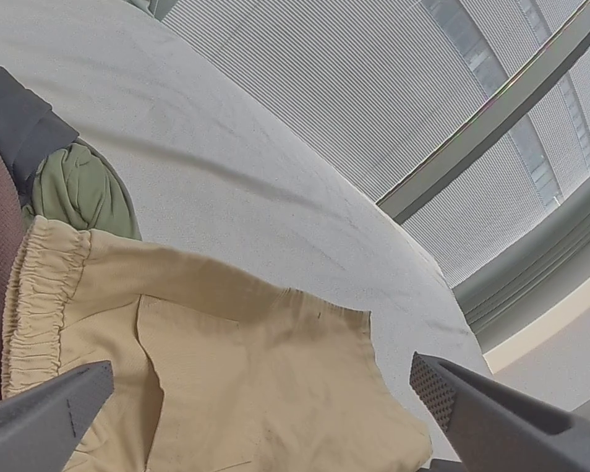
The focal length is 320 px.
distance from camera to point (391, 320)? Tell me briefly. Approximately 0.665 meters.
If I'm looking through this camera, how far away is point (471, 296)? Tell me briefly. Depth: 1.736 meters.
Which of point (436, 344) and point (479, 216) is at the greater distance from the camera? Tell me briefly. Point (479, 216) sits farther back.
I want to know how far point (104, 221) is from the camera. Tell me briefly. It's 0.234 meters away.
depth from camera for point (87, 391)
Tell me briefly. It's about 0.073 meters away.
